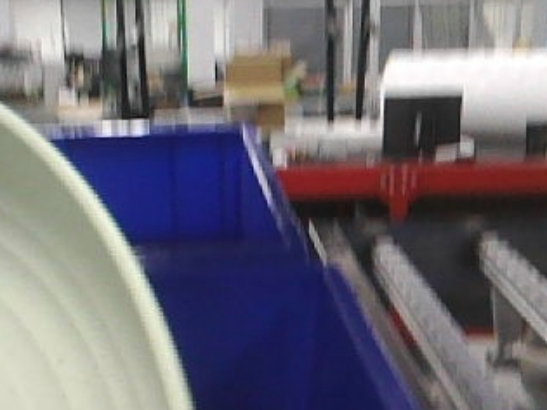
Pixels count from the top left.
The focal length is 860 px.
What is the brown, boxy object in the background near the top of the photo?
It looks like a cardboard box.
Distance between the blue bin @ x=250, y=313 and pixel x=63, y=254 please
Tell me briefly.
Around 54.2 cm, point to point.
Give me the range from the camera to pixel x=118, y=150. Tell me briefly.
It's roughly 109.0 cm from the lens.
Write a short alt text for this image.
Blurry close view of blue bins beside a pale curved object in an indoor workspace.
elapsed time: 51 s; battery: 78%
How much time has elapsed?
51 seconds have elapsed.
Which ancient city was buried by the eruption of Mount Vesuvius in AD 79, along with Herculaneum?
Pompeii was buried by that eruption.
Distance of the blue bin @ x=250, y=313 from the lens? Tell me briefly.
Approximately 69.9 cm.
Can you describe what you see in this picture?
A pale, curved object fills the left edge in front of blue plastic bins, with a red beam, metal rails and a blurry indoor workspace with a cardboard box behind them.
